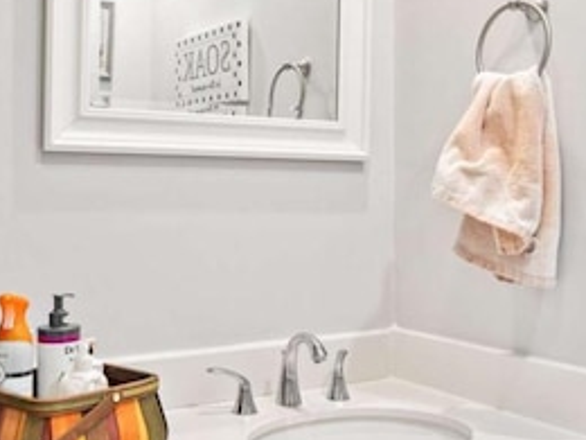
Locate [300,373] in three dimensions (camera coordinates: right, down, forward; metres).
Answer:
(0.01, 0.33, 1.71)

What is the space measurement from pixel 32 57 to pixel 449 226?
922 mm

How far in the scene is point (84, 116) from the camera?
1456 mm

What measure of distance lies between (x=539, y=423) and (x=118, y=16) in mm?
1095

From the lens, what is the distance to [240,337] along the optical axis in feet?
5.43

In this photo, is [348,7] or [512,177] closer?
[512,177]

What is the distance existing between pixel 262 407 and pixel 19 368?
1.86ft

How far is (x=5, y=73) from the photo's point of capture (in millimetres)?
1393

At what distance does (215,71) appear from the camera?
1.60 m

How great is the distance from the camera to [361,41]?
1787 millimetres

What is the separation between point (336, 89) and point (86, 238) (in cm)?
65

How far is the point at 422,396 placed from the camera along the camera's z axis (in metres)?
1.71

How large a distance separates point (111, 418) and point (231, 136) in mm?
659

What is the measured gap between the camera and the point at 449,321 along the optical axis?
173 centimetres

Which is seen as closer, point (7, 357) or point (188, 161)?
point (7, 357)

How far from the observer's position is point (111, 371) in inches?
53.4

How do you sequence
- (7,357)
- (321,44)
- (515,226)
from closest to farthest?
(7,357) → (515,226) → (321,44)

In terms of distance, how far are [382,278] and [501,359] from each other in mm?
355

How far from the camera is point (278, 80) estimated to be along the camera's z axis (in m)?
1.70

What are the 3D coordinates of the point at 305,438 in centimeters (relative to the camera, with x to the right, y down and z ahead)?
(2, 42, 155)

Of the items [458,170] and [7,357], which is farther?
[458,170]

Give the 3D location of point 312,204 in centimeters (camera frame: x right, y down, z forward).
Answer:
(4, -4, 175)

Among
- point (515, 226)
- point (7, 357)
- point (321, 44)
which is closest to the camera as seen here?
point (7, 357)
